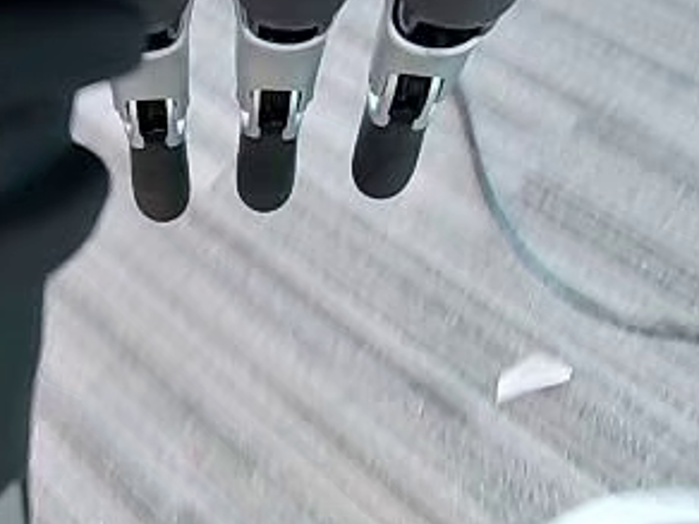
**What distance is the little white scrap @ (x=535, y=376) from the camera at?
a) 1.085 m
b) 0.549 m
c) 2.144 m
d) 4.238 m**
b

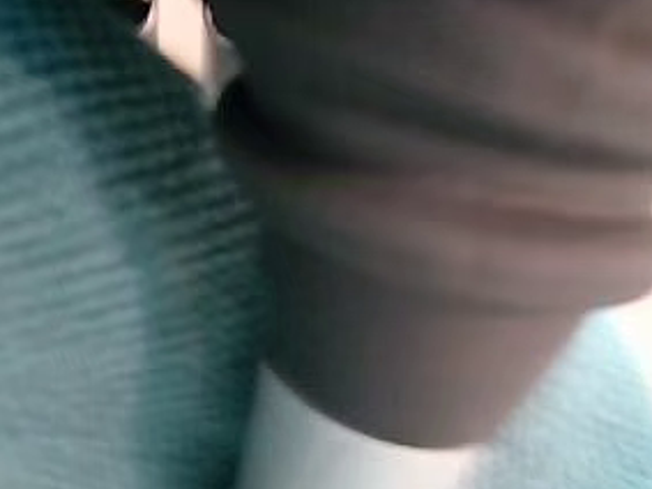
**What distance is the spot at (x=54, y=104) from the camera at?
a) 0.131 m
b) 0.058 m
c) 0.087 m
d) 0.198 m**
c

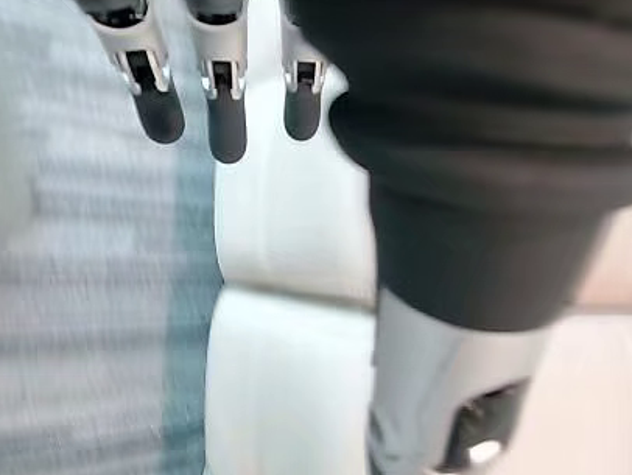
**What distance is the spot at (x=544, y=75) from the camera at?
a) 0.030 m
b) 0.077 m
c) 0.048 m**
c

